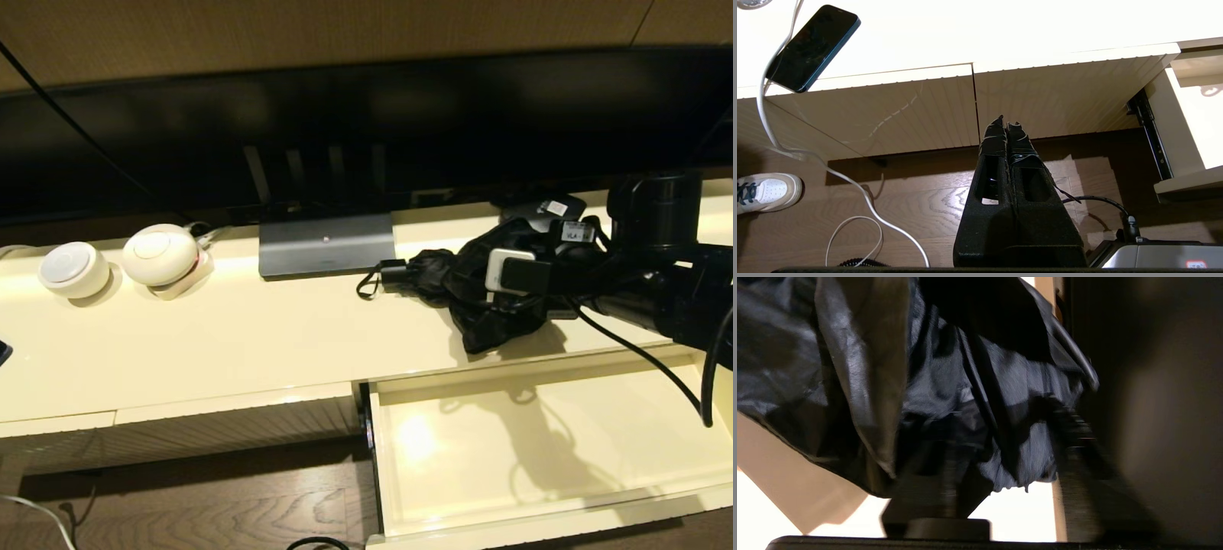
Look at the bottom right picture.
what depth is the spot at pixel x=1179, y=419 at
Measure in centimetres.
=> 29.7
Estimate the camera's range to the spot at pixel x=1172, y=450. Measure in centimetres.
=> 31.8
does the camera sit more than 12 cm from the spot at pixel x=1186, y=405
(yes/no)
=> Yes.
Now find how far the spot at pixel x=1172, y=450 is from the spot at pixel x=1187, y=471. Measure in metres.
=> 0.033
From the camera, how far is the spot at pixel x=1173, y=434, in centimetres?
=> 30.8
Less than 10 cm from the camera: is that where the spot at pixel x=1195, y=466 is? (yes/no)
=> No.
